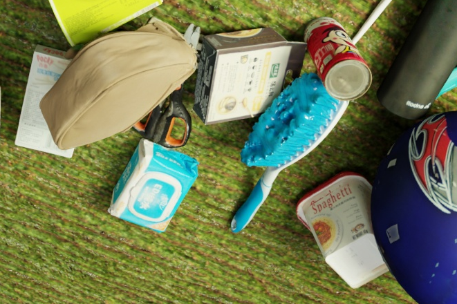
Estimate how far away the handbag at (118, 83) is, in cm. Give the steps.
Edges: (53, 139), (184, 35)
True size ≈ 20.1 cm
Size in the image = √((184 - 53)² + (139 - 35)²) = 167 px
Focal length ≈ 630 px
Distance from the camera = focal length · true size / size in the image = 630 · 20.1 / 167 = 75.8 cm
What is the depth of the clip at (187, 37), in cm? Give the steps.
Edges: (147, 22), (196, 64)
True size ≈ 8.4 cm
Size in the image = √((196 - 147)² + (64 - 22)²) = 65 px
Distance from the camera = focal length · true size / size in the image = 630 · 8.4 / 65 = 81.4 cm
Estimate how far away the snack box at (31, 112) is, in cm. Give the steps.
Edges: (62, 51), (42, 151)
True size ≈ 14.3 cm
Size in the image = √((62 - 42)² + (151 - 51)²) = 102 px
Distance from the camera = focal length · true size / size in the image = 630 · 14.3 / 102 = 88.3 cm
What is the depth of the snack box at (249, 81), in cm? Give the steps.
Edges: (196, 73), (300, 73)
True size ≈ 13.5 cm
Size in the image = 300 - 196 = 104 px
Distance from the camera = focal length · true size / size in the image = 630 · 13.5 / 104 = 81.8 cm
